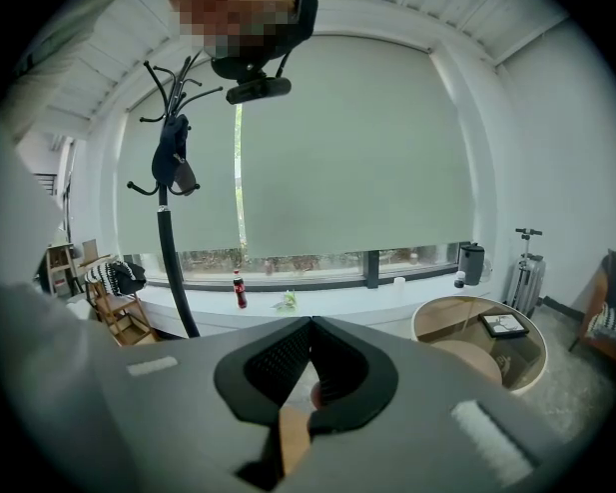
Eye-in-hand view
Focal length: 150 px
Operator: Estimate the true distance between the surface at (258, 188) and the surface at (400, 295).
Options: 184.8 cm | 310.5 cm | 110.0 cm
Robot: 110.0 cm
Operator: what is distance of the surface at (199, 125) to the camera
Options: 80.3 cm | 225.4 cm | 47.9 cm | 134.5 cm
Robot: 80.3 cm
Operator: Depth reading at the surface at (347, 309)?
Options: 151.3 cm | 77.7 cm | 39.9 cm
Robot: 77.7 cm
